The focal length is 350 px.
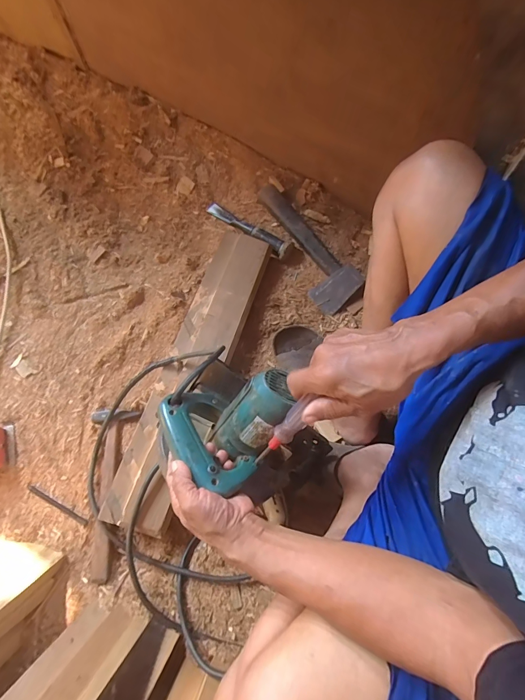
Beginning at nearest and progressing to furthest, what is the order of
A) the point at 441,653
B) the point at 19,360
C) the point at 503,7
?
1. the point at 441,653
2. the point at 503,7
3. the point at 19,360

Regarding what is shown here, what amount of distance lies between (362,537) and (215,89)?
0.86 metres

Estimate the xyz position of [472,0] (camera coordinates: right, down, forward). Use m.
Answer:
(0.223, -0.371, 0.373)

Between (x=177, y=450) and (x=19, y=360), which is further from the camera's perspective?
(x=19, y=360)

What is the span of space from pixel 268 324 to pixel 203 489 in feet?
1.35

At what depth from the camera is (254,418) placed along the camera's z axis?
45.1 cm

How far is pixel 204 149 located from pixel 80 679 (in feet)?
3.25

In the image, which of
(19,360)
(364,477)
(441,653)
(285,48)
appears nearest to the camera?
(441,653)

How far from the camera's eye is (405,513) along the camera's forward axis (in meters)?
0.42

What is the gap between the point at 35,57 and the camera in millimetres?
946

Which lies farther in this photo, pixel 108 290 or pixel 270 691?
pixel 108 290

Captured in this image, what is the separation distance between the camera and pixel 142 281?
78.4 cm

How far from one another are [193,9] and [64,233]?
512 mm

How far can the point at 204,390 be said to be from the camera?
0.61m

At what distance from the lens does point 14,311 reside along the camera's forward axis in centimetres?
75.4

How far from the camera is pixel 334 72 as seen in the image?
589 mm

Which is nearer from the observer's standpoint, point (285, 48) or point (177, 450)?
point (177, 450)

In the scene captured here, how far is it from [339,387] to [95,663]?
0.49 metres

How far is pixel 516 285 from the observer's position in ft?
1.09

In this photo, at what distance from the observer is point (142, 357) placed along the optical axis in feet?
2.37

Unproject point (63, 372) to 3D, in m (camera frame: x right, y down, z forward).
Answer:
(-0.397, 0.046, 0.704)

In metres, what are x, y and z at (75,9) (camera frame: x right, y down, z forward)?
(-0.411, -0.748, 0.773)

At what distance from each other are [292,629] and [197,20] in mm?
925
